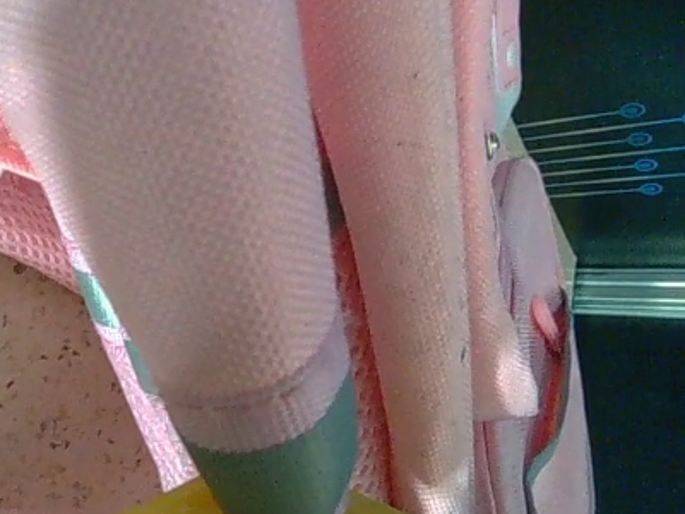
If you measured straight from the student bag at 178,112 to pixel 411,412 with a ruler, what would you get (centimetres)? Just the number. 5.4
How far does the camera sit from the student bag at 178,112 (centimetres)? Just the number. 4.8
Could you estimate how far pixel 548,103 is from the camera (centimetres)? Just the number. 53.6
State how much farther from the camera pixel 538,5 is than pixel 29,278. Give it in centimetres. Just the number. 27.6
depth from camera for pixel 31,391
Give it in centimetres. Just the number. 17.7
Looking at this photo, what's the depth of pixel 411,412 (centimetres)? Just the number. 8.8
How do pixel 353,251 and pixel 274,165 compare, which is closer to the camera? pixel 274,165
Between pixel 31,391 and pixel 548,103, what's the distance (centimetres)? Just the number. 46.2
